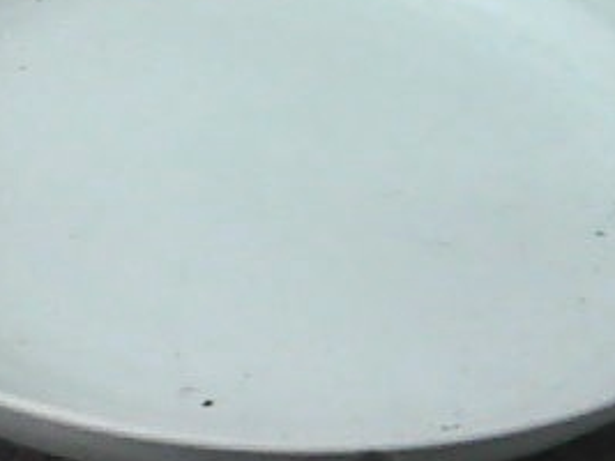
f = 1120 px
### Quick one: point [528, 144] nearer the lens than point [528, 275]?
nope

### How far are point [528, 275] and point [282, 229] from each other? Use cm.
4.7 cm

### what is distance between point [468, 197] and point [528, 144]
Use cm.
2.6 cm

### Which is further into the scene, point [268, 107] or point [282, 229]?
point [268, 107]

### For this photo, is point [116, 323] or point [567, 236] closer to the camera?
point [116, 323]

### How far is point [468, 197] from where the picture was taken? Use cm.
22.6 cm

